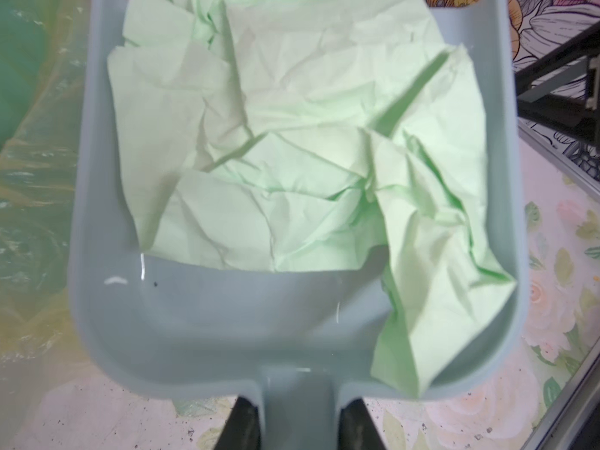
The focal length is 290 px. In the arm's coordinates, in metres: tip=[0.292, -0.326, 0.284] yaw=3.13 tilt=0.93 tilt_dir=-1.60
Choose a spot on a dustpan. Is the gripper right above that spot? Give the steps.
Dustpan: pixel (254, 311)
Spot straight below the gripper: (297, 381)
Offset right in the image ≈ -0.014 m
Offset up in the image ≈ 0.019 m
Image right, in the arm's axes = (cos(yaw), sin(yaw)) = (cos(3.13), sin(3.13)) = (-1.000, 0.012)
Image up, in the arm's axes = (-sin(yaw), cos(yaw)) = (-0.012, -1.000)
Move = offset right × image right + offset up × image up = -0.014 × (-1.000, 0.012) + 0.019 × (-0.012, -1.000) = (0.014, -0.019) m
Goal = tip + move = (0.292, -0.326) + (0.014, -0.019) = (0.306, -0.345) m
Length of the move = √(0.014² + (-0.019)²) = 0.024 m
Lined up (within 0.02 m)? 0.024 ≥ 0.02, so no
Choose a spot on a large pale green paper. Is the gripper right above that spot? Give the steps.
Large pale green paper: pixel (299, 109)
Spot straight below the gripper: (297, 381)
Offset right in the image ≈ -0.001 m
Offset up in the image ≈ 0.064 m
Image right, in the arm's axes = (cos(yaw), sin(yaw)) = (cos(3.13), sin(3.13)) = (-1.000, 0.012)
Image up, in the arm's axes = (-sin(yaw), cos(yaw)) = (-0.012, -1.000)
Move = offset right × image right + offset up × image up = -0.001 × (-1.000, 0.012) + 0.064 × (-0.012, -1.000) = (0.000, -0.064) m
Goal = tip + move = (0.292, -0.326) + (0.000, -0.064) = (0.292, -0.390) m
Length of the move = √(0.000² + (-0.064)²) = 0.064 m
Lined up (within 0.02 m)? 0.064 ≥ 0.02, so no
